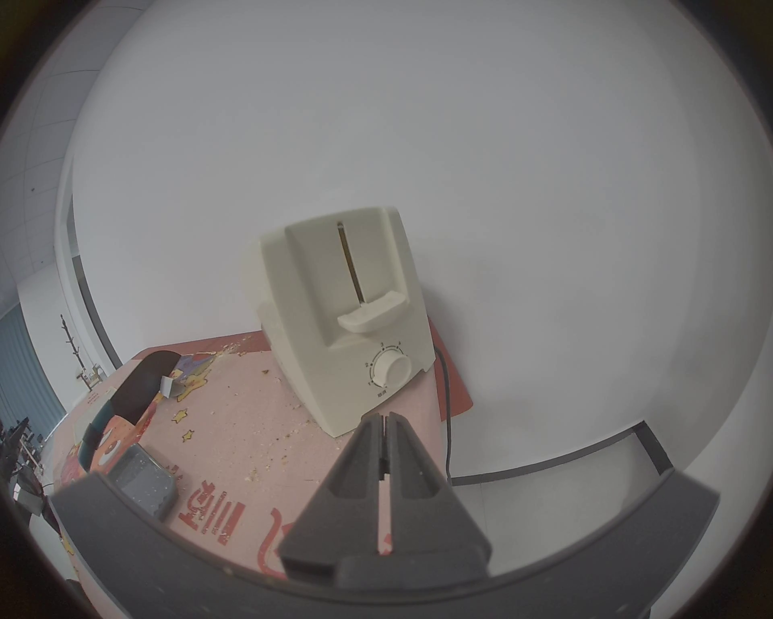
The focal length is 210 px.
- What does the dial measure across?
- 3.4 centimeters.
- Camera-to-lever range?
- 14.3 centimeters.
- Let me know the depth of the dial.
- 15.4 centimeters.
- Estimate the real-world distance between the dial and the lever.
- 4.9 centimeters.
